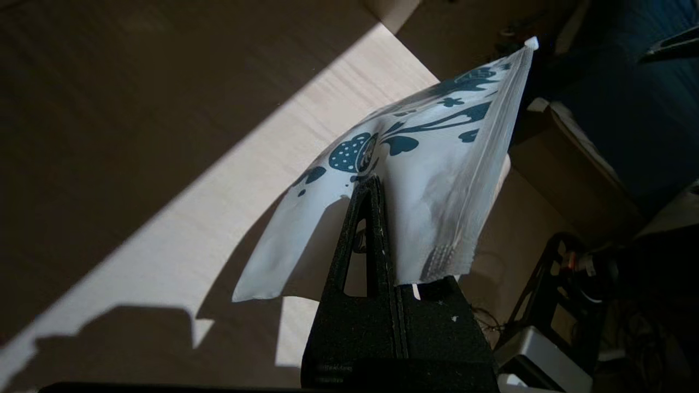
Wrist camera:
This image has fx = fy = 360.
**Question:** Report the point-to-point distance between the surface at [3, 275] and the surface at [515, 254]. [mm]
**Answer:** approximately 1422 mm

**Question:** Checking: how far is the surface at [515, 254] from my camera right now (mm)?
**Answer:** approximately 1344 mm

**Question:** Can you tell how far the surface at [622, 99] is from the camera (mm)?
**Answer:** approximately 1048 mm

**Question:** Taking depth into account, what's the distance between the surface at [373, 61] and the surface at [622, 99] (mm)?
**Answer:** approximately 1076 mm

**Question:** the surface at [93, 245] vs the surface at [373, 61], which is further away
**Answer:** the surface at [373, 61]

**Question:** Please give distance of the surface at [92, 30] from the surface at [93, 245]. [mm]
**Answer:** approximately 138 mm

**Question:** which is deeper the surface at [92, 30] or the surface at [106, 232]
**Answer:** the surface at [92, 30]

